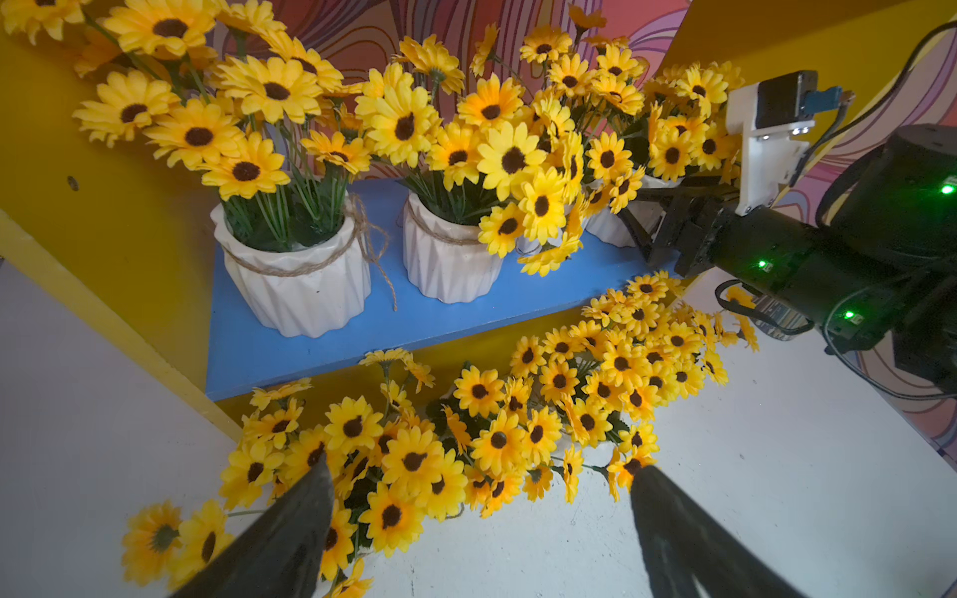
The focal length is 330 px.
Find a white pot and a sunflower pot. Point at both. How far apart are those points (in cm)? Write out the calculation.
White pot: at (453, 272), depth ≈ 26.4 cm
Sunflower pot: at (603, 225), depth ≈ 37.7 cm
Difference across the image ≈ 16.9 cm
Depth difference = 37.7 − 26.4 = 11.3 cm
Distance = √(difference across the image² + depth difference²) = √(16.9² + 11.3²) = 20.3 cm
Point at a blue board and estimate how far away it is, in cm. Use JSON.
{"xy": [254, 358], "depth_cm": 23.7}
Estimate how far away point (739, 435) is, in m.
0.434
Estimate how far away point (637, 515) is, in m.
0.093
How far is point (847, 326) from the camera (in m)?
0.225
